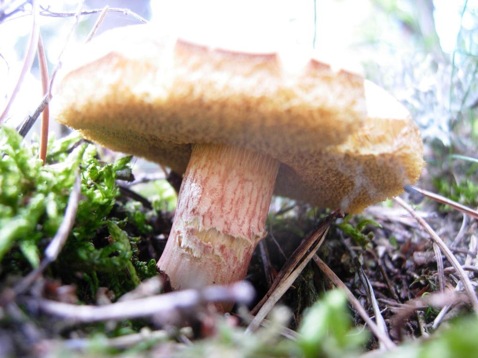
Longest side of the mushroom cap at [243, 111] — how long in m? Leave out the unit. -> 0.08
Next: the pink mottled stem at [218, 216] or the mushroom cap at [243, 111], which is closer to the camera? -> mushroom cap
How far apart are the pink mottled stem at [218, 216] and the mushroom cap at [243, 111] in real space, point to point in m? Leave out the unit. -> 0.04
